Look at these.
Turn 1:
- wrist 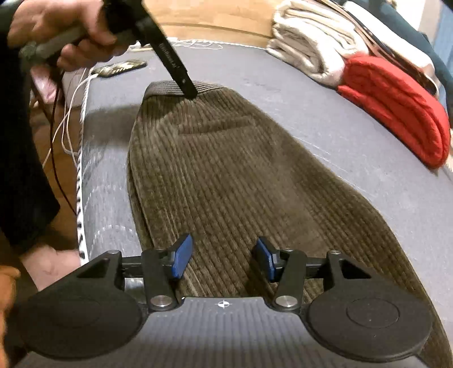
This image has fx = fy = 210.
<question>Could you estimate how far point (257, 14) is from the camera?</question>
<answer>about 36.3 in</answer>
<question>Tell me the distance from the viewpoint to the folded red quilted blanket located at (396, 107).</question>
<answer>about 22.9 in</answer>
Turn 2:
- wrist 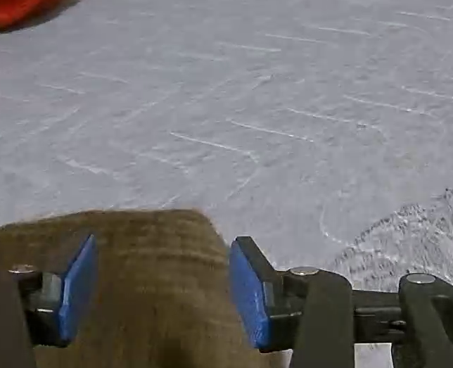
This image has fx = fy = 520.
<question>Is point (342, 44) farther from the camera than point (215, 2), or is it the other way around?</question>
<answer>point (215, 2)</answer>
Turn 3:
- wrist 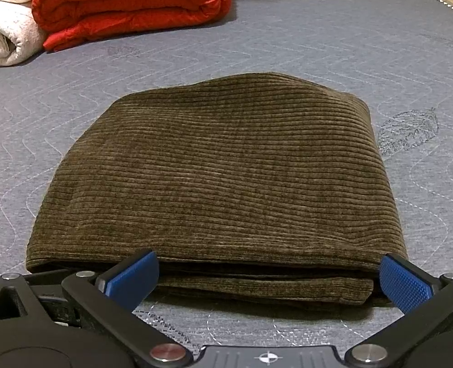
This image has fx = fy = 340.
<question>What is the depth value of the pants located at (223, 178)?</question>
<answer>about 11.9 in</answer>
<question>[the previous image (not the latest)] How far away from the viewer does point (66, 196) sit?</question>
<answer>about 16.1 in</answer>
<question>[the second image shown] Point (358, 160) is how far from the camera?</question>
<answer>about 15.3 in</answer>
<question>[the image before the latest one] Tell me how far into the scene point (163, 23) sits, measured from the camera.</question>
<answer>about 24.8 in</answer>
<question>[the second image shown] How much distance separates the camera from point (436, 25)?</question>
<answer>about 20.5 in</answer>
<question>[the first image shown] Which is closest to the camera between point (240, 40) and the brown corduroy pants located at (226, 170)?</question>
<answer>the brown corduroy pants located at (226, 170)</answer>
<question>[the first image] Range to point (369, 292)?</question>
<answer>about 2.1 in</answer>
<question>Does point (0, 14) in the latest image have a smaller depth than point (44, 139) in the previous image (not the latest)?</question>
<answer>no</answer>
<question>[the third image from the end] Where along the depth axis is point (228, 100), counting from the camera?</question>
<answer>about 11.7 in</answer>
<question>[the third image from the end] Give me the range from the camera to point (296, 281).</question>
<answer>about 2.7 in</answer>
